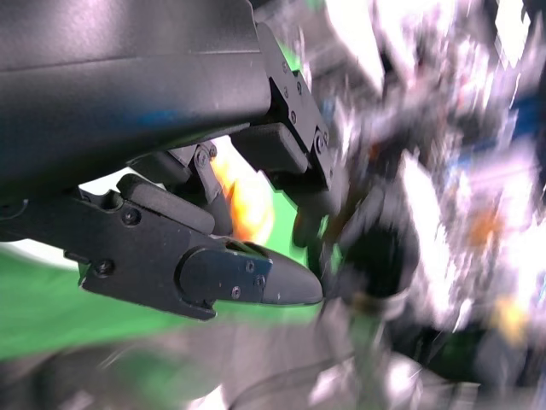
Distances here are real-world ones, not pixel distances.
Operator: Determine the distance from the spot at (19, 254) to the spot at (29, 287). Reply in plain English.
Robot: Looks like 3.0 cm.
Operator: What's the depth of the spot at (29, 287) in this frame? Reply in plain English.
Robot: It's roughly 28.8 cm from the lens.
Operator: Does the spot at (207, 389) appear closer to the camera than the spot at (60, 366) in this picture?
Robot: yes
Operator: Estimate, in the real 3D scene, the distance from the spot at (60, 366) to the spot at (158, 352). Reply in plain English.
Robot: I'd say 17.0 cm.
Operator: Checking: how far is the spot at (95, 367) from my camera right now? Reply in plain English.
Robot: It's 50.2 cm away.
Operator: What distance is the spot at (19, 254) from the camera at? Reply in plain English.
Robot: Roughly 28.7 cm.
